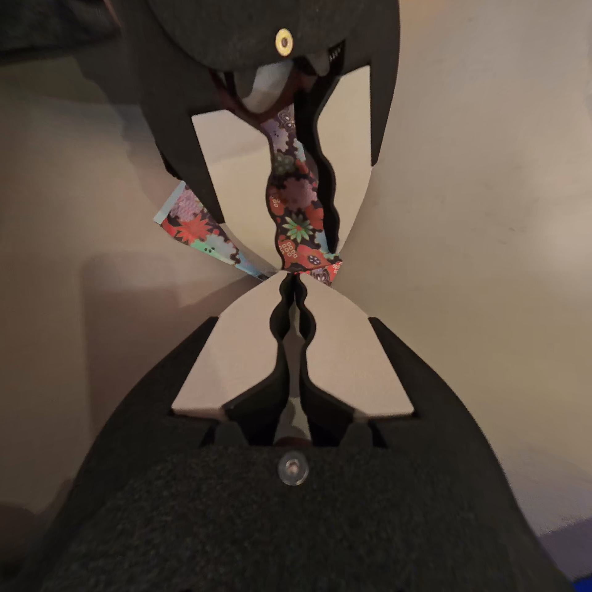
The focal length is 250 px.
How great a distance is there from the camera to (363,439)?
57 mm

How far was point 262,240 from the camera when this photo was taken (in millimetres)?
126

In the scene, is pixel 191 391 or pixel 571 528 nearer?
pixel 191 391

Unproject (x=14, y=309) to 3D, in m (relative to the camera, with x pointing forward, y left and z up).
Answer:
(0.139, 0.157, -0.007)

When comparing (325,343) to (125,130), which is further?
(125,130)

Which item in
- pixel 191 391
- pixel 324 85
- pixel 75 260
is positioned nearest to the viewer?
pixel 191 391

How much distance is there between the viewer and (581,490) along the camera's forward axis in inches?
6.81

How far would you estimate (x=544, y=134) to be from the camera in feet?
0.706

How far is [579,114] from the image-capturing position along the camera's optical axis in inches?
8.83

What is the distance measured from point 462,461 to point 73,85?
272 millimetres

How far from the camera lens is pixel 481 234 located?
7.54 inches

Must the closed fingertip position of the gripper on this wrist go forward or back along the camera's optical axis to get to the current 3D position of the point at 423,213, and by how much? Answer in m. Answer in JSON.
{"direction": "forward", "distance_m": 0.044}

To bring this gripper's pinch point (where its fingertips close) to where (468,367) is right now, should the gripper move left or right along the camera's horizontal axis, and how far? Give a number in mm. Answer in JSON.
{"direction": "right", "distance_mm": 122}

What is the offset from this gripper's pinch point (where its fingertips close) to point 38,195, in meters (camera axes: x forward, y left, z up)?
(0.006, 0.154, 0.050)

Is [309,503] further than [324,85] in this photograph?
No

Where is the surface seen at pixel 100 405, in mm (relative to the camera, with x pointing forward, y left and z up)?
(138, 108, -61)

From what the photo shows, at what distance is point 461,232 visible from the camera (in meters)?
0.189

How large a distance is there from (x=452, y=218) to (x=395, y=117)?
0.299 ft

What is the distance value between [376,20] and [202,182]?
0.086m

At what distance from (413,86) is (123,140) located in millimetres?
222

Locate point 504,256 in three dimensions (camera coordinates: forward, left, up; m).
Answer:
(0.192, -0.161, 0.030)

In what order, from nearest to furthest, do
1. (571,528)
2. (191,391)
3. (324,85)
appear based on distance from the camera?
(191,391) < (324,85) < (571,528)

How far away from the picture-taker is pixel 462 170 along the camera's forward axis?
0.198 meters

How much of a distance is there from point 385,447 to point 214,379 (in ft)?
0.155

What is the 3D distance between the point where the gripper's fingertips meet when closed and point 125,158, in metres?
0.135

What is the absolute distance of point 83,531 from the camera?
0.141 ft

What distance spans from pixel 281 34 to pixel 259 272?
109 mm
